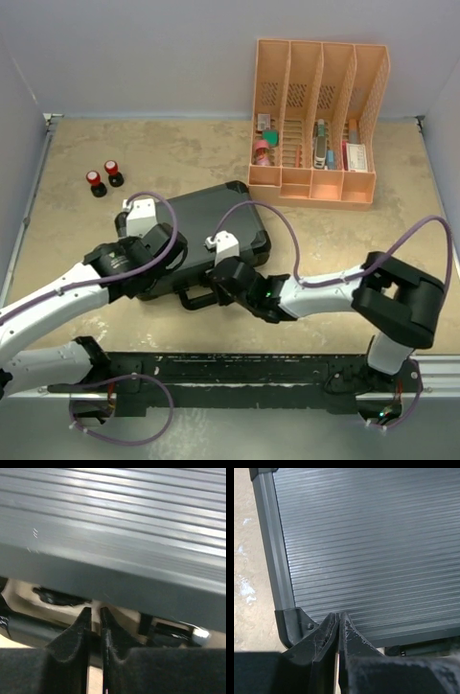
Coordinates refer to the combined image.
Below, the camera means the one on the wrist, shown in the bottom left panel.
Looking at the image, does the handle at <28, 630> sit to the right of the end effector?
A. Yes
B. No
B. No

